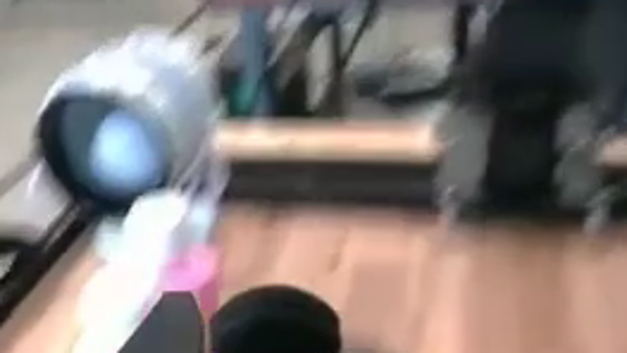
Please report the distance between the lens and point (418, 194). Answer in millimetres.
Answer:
699 millimetres, roughly.
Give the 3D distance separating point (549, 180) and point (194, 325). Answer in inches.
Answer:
Roughly 24.0 inches.
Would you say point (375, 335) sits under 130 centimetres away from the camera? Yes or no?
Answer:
yes
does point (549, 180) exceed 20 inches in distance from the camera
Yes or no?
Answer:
yes
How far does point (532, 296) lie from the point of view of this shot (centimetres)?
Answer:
I'd estimate 57.6 centimetres.
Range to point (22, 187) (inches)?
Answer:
That's 118.2 inches.
